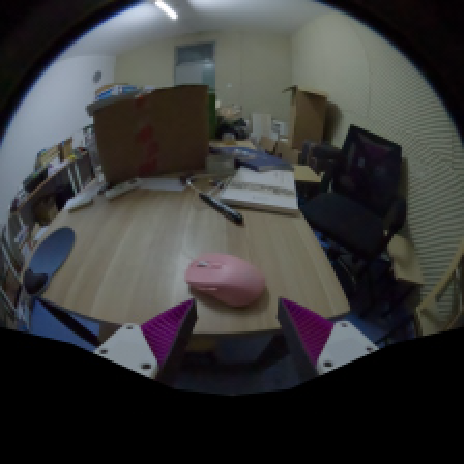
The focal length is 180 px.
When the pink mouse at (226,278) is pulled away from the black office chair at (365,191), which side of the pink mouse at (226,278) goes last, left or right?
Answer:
right
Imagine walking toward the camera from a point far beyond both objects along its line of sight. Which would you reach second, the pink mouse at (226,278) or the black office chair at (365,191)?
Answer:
the pink mouse
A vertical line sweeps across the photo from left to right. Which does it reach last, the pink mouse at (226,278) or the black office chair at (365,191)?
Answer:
the black office chair
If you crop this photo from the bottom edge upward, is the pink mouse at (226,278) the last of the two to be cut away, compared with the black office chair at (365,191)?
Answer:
no
